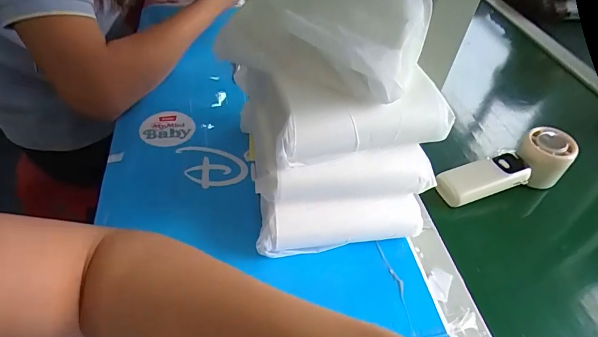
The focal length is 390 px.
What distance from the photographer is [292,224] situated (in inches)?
13.37

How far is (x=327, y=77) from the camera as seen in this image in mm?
273

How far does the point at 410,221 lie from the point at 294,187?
115 millimetres

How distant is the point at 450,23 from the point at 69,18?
39.2 centimetres

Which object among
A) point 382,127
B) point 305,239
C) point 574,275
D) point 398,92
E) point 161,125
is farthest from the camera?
point 574,275

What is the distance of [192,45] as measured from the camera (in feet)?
1.818

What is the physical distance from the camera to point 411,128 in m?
0.313

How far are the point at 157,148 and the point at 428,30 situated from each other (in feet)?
1.011

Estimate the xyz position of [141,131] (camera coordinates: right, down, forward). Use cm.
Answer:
(-18.5, -4.3, 45.1)

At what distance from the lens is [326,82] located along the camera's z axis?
0.276 meters

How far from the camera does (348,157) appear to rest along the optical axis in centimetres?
31.6

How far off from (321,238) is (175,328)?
0.160 metres

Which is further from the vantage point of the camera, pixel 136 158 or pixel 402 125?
pixel 136 158

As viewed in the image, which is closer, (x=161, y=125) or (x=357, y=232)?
(x=357, y=232)

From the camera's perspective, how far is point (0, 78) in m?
0.576

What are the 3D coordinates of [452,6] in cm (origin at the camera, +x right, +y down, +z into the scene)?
(12.5, -13.3, 31.5)

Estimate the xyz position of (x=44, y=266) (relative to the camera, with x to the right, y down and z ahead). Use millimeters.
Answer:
(-145, 55, 219)

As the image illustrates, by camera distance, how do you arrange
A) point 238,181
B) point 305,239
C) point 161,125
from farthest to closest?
point 161,125, point 238,181, point 305,239

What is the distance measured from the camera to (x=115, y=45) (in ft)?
1.619

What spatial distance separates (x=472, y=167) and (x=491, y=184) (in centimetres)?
2.8

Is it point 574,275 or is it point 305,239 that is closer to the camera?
point 305,239

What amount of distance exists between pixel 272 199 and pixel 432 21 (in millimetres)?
198

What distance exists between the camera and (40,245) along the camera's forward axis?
22.6 cm
